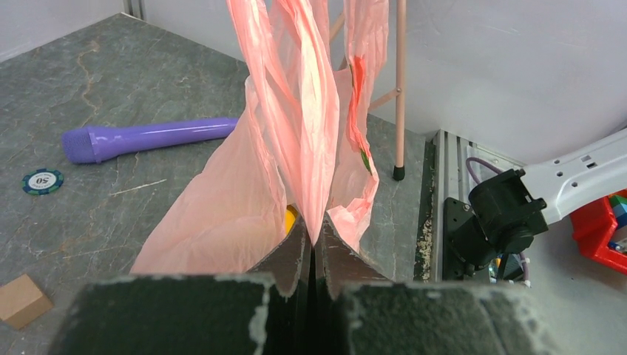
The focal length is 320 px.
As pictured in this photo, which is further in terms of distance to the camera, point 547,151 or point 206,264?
point 547,151

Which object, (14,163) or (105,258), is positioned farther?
(14,163)

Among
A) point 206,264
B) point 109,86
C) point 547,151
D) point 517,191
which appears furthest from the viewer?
point 547,151

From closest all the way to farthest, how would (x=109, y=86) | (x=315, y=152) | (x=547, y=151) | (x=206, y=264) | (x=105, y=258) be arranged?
(x=315, y=152) → (x=206, y=264) → (x=105, y=258) → (x=109, y=86) → (x=547, y=151)

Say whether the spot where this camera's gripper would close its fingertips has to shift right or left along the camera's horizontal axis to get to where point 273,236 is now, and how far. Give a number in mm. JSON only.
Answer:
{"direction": "left", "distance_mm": 20}

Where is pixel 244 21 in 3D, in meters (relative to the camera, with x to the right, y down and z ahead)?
(-0.024, -0.050, 0.101)

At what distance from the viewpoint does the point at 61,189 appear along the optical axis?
0.387 meters

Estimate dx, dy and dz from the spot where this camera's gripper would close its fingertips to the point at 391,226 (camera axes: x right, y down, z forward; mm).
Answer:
(113, 55, 342)

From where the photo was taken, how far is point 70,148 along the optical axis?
38.7 centimetres

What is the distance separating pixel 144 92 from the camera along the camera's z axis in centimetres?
53.3

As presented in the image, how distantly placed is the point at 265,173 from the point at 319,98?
0.249ft

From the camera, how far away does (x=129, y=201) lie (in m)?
0.402

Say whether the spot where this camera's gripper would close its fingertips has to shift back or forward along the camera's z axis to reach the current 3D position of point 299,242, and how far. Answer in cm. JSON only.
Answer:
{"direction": "back", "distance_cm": 4.6}

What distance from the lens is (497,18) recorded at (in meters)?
0.540

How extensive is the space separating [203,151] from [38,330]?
0.277 meters

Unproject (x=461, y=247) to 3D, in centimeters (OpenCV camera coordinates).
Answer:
(20.7, 10.0, 46.5)

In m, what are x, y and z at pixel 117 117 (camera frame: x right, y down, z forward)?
(-0.307, -0.094, 0.485)

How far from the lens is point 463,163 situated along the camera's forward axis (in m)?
0.647

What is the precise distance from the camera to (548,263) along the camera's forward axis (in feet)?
1.739

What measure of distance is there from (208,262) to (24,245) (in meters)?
0.302

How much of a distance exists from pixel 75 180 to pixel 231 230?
13.60 inches

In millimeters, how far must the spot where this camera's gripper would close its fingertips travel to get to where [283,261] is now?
62

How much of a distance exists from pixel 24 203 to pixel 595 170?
25.24 inches

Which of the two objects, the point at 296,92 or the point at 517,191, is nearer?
the point at 296,92

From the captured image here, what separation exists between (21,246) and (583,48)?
0.842 metres

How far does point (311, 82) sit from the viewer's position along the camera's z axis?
0.109 meters

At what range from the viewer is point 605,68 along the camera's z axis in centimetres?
54.9
